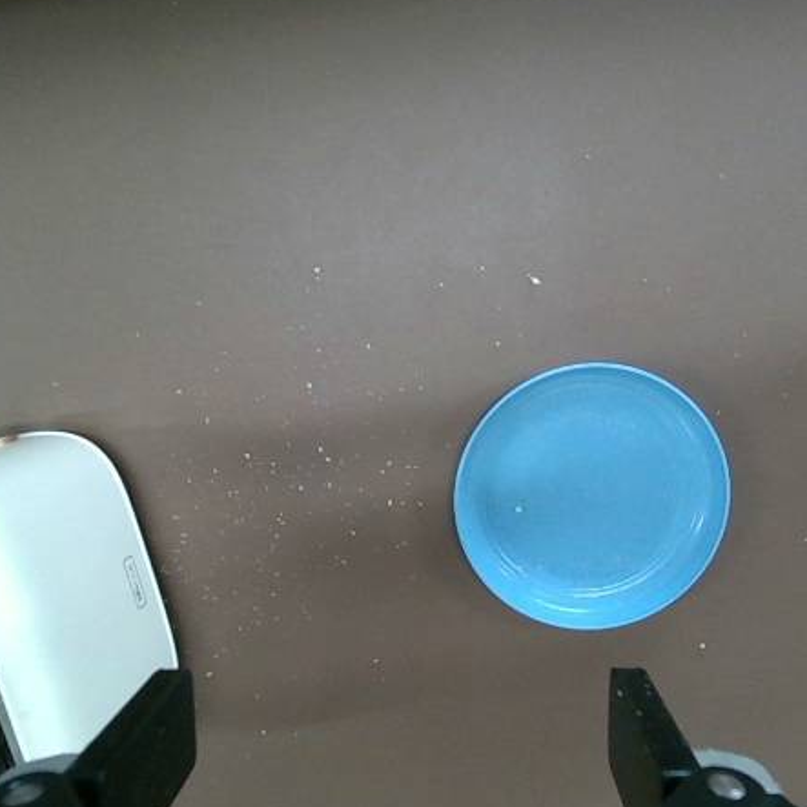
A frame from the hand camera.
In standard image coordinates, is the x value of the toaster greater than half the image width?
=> No
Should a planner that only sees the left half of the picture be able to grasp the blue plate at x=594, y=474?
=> No
